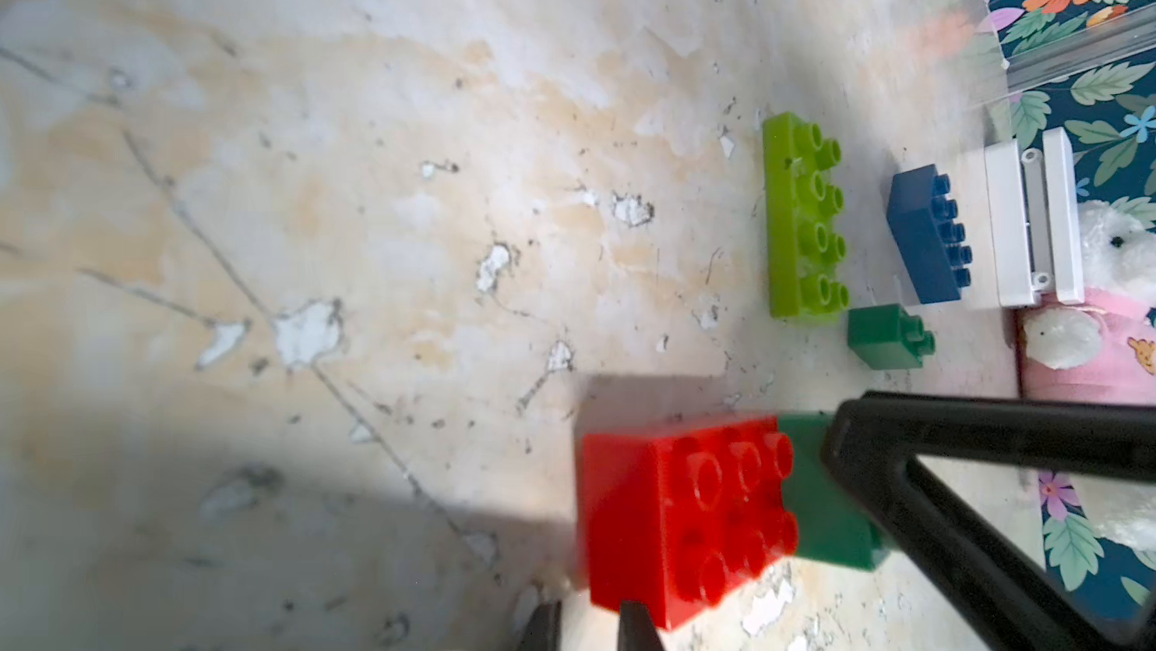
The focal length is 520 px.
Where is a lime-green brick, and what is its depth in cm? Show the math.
Position in the image: (805, 201)
Endpoints: (802, 119), (810, 315)
Size in pixels = √((810 - 802)² + (315 - 119)²) = 196 px
True size ≈ 6.1 cm
Depth = focal length · true size / size in pixels = 520 · 6.1 / 196 = 16.2 cm
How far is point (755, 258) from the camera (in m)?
0.166
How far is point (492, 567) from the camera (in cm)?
9.2
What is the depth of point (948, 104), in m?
0.397
